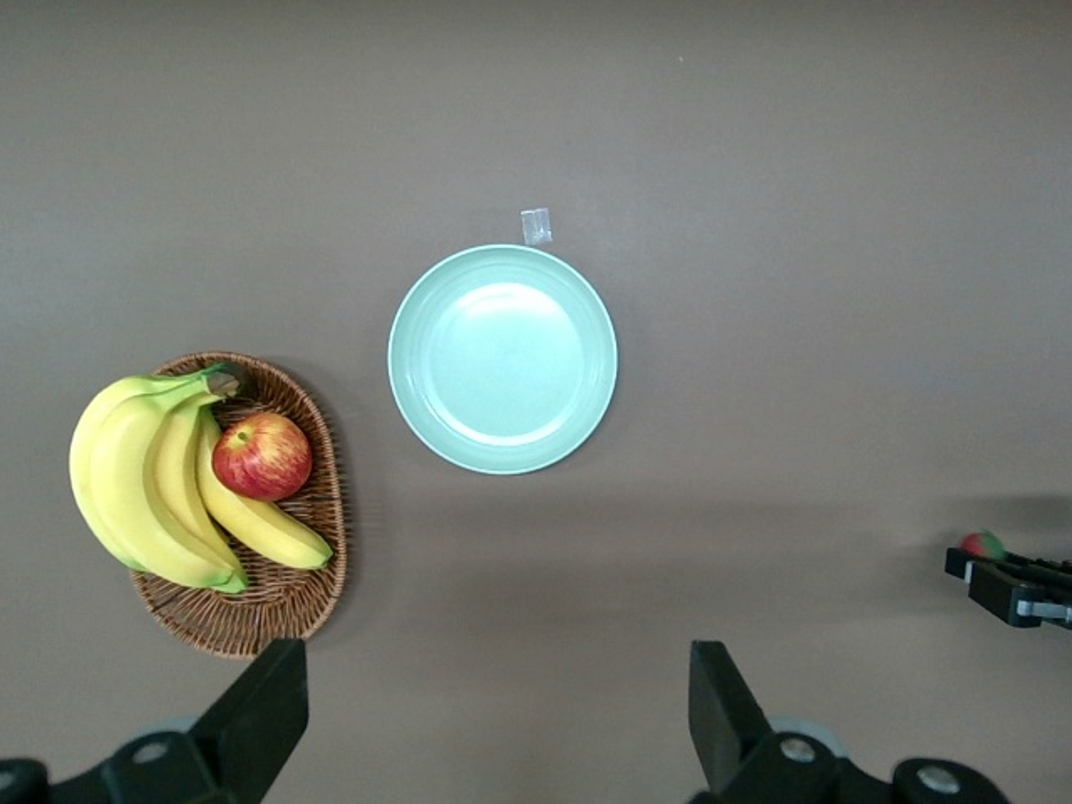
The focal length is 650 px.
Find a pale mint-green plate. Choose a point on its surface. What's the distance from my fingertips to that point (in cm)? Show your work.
Where the fingertips would meet: at (500, 654), depth: about 16.4 cm
Pale mint-green plate: at (505, 359), depth: about 57.4 cm
Forward = object depth - fingertip depth = 57.4 - 16.4 = 41.0 cm
Right of the fingertips: about -2.2 cm
Down from the fingertips: about -10.6 cm
Straight-line distance = sqrt(forward^2 + right^2 + down^2) = sqrt(41.0^2 + (-2.2)^2 + (-10.6)^2) = 42.4 cm
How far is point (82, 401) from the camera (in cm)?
60.7
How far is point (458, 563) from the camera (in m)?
0.600
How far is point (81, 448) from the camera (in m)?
0.504
